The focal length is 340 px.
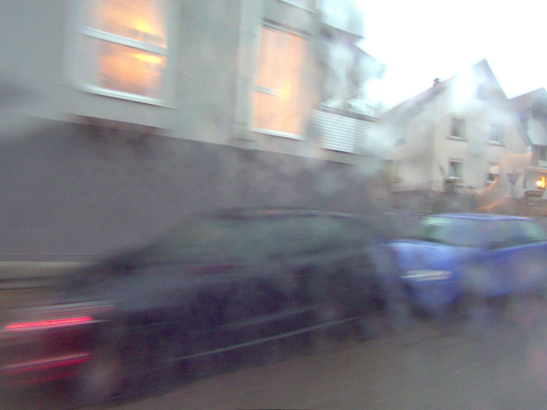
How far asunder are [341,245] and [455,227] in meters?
3.95

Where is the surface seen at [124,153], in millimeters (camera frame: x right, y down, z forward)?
(-2854, -958, 6514)

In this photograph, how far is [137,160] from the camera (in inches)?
258

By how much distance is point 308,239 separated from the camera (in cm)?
389

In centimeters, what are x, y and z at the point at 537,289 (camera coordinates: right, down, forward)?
(461, 142, 581)

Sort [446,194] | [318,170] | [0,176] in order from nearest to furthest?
[0,176] → [318,170] → [446,194]

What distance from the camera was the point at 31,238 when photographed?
5.91m

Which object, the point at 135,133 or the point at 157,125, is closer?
the point at 157,125

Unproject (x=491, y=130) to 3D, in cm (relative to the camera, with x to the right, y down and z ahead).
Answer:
(1571, -514, 2409)

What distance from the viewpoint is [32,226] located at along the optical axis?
5.92 meters

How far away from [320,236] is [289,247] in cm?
68

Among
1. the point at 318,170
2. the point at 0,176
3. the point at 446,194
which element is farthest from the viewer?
the point at 446,194

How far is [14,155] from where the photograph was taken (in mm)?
5802

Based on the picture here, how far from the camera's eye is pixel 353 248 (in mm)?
3728

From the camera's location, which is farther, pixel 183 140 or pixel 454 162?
pixel 454 162

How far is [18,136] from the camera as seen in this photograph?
5831mm

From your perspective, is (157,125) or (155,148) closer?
(157,125)

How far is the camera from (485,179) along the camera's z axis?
2195 centimetres

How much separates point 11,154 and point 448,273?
23.5 feet

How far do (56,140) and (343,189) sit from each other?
251 inches

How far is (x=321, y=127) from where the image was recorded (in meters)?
8.43

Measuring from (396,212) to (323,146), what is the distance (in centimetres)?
316

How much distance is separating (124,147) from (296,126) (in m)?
3.85
